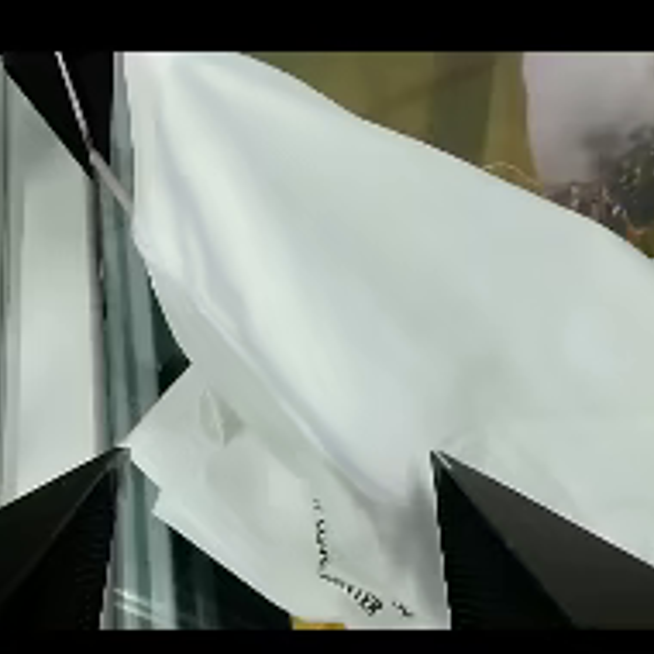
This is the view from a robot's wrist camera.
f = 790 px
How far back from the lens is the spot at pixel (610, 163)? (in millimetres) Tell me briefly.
In this image, the depth of the spot at pixel (610, 163) is roughly 510mm.

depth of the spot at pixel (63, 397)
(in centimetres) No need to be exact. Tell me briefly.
The spot at pixel (63, 397) appears at a camera distance of 56cm.

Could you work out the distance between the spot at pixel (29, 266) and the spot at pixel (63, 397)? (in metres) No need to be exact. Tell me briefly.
The distance of the spot at pixel (29, 266) from the spot at pixel (63, 397) is about 0.14m.

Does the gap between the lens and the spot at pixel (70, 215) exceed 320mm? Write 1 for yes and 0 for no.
1

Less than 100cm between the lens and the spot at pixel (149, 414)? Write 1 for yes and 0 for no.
1

